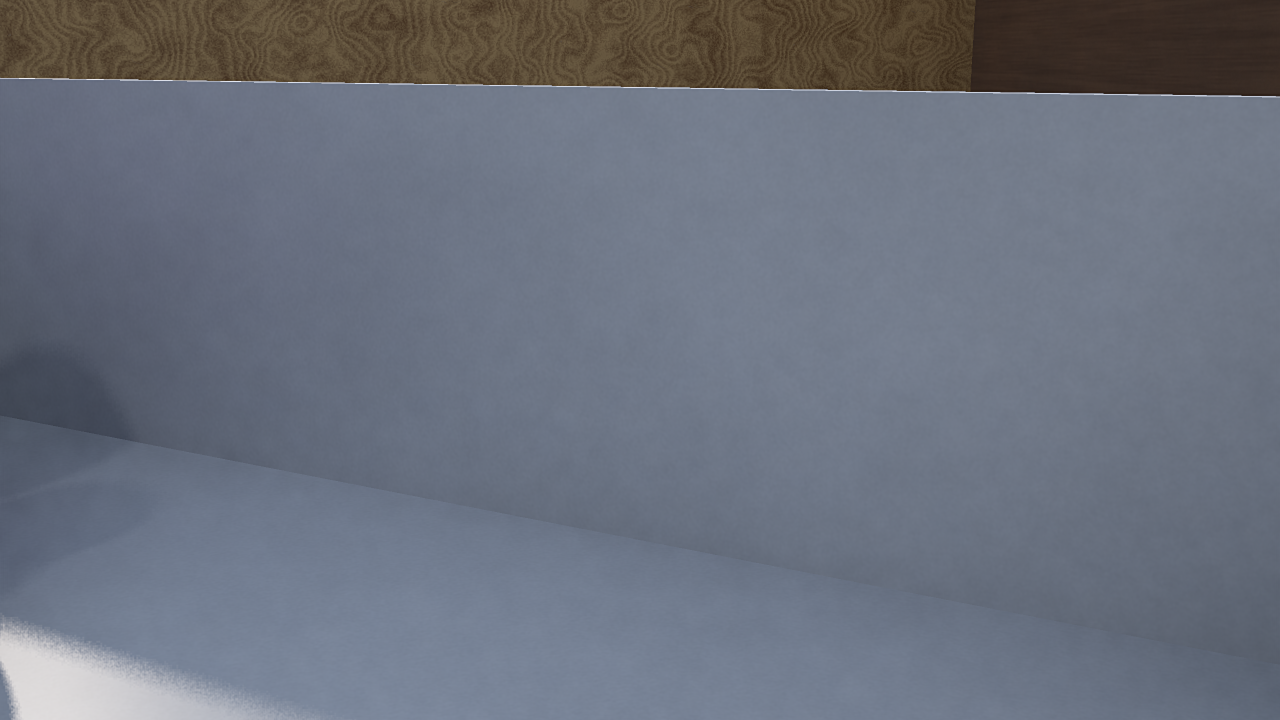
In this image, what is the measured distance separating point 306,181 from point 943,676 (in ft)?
0.456

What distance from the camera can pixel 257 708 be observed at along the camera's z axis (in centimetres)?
15.9

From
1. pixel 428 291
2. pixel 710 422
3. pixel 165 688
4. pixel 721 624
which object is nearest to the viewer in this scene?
pixel 165 688

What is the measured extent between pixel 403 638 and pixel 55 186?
0.144 meters

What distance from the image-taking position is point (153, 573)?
201 mm

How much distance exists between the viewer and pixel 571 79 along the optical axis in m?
1.263

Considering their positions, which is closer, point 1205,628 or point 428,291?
point 1205,628

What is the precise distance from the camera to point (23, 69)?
1129 mm

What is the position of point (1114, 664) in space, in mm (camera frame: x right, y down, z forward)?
(61, 39, 173)

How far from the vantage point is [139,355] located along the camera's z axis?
26.6 centimetres

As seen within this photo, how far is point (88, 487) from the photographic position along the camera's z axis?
24.2 centimetres

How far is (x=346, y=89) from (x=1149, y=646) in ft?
0.505

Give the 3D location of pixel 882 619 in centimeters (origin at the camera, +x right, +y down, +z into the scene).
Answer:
(3.4, 3.6, 18.6)

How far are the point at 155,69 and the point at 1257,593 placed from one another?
1140mm

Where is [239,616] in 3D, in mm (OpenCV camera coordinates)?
(-56, 36, 186)

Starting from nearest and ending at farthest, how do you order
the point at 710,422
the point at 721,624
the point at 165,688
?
the point at 165,688 < the point at 721,624 < the point at 710,422

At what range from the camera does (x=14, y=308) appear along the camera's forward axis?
0.282m

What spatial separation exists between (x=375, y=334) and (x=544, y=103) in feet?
0.178

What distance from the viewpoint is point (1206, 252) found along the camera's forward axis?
16.8 centimetres

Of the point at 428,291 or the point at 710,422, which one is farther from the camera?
the point at 428,291

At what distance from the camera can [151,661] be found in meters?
0.172

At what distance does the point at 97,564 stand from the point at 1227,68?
1.011 metres

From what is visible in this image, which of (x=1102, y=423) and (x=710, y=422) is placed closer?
(x=1102, y=423)
